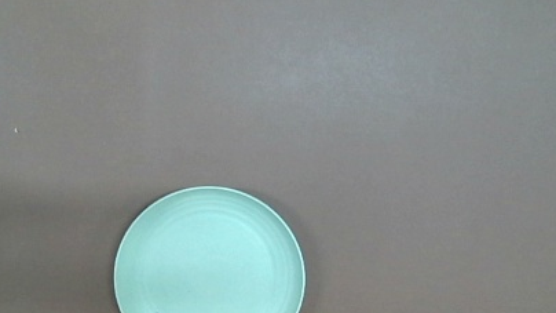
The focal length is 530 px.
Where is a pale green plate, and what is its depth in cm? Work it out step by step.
Position in the image: (211, 261)
Opposite edges: (114, 278), (304, 278)
Span in pixels = 304 - 114 = 190 px
Real span: about 22.5 cm
Depth = focal length * real span / span in pixels = 530 * 22.5 / 190 = 62.8 cm
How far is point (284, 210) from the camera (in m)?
0.635
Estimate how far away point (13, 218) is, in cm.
63.2
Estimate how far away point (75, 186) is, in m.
0.626
